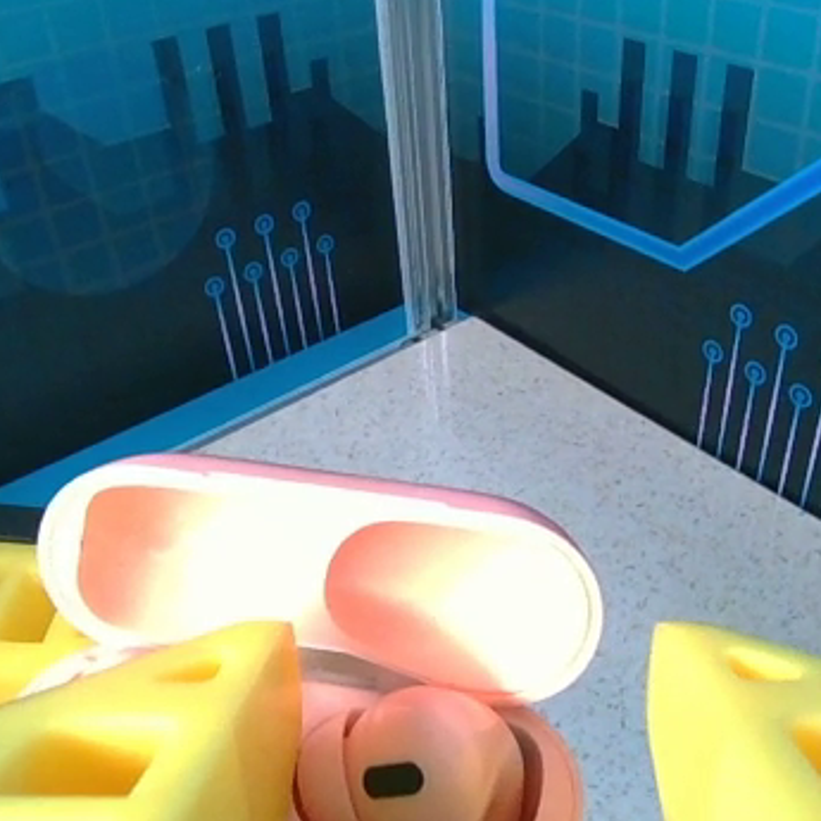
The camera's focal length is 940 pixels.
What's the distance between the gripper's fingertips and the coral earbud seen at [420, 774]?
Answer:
0.5 inches
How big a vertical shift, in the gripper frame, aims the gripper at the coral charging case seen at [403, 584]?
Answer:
up: 0.1 inches
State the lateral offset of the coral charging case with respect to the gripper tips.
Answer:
left: 0.3 inches
